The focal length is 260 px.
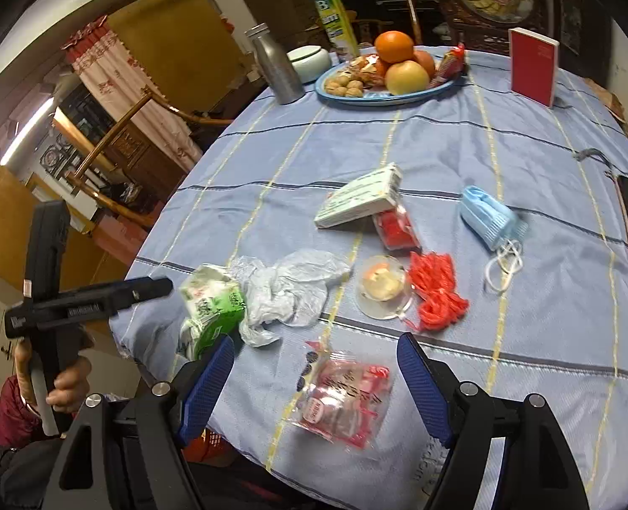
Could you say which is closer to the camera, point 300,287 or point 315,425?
point 315,425

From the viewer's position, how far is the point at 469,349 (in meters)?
0.18

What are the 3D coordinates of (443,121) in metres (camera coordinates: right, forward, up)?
(0.196, 0.325, 0.208)

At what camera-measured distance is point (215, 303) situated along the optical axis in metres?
0.24

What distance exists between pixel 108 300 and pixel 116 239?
3.75 m

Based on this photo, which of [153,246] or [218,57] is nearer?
[153,246]

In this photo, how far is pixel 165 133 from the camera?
150.9cm

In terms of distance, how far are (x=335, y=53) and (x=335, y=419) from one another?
2.622 feet

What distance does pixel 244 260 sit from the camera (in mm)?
309

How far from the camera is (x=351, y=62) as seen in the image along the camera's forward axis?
412 millimetres

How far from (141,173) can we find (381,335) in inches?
44.69

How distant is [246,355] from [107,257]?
168.3 cm

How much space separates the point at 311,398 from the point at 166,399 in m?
0.14

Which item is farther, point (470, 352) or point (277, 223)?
point (277, 223)

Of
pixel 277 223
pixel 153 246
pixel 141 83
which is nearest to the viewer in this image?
pixel 277 223

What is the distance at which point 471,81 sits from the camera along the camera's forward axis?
1.214 ft

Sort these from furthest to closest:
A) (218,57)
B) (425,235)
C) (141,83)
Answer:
(218,57) > (141,83) > (425,235)

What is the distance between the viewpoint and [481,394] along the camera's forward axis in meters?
0.06

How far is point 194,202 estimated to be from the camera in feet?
1.41

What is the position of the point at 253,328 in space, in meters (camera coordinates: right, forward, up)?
(-0.060, 0.242, -0.071)

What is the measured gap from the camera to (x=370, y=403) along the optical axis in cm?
18.0

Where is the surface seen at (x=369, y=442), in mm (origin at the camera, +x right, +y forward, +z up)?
(43, 161, -147)

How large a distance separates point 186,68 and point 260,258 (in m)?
2.16
